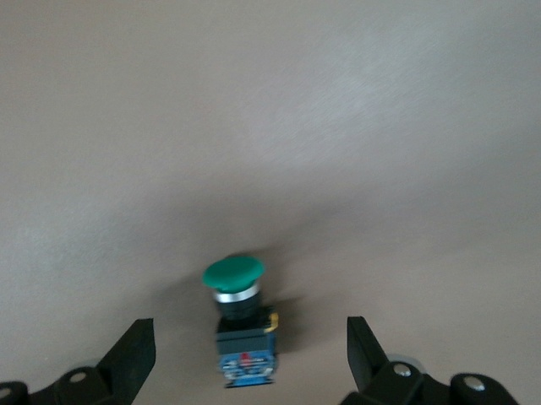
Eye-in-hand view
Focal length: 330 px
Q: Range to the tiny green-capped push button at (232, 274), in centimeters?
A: 20.9 cm
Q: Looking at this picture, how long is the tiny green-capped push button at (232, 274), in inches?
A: 1.5 in
